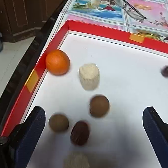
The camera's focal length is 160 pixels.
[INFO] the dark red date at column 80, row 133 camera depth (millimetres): 141
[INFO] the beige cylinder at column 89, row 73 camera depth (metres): 0.178
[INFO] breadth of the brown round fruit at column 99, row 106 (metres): 0.022
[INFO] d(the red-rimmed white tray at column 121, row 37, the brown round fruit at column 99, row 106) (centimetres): 13.6
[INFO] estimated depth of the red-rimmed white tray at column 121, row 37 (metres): 0.253
